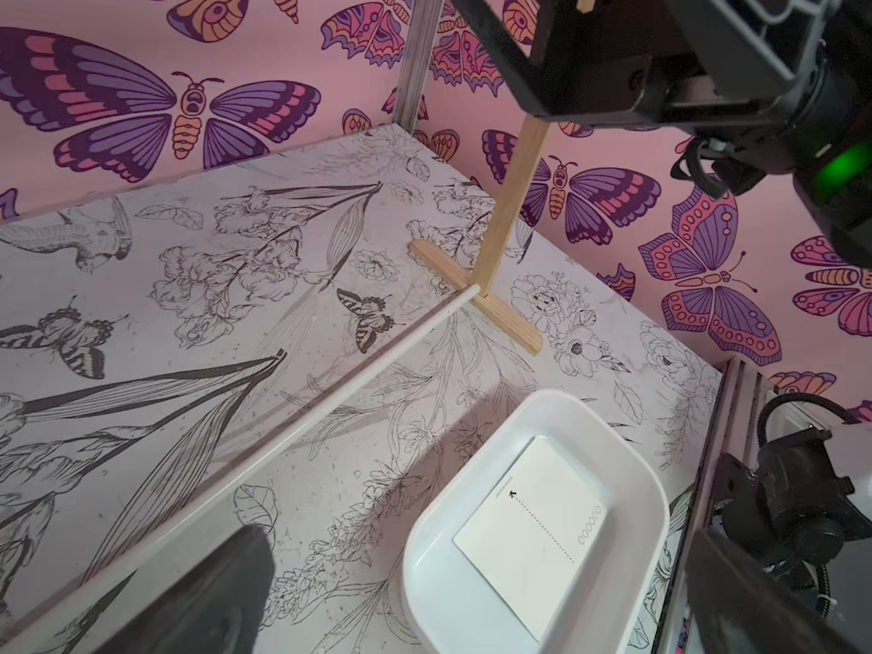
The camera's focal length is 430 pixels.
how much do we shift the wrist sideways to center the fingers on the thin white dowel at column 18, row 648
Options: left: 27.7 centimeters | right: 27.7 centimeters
left: 27.7 centimeters
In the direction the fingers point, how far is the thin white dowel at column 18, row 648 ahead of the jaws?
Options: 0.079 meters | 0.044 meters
0.079 meters
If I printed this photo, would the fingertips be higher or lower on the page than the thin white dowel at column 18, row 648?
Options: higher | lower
higher
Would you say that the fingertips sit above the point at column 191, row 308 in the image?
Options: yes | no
no
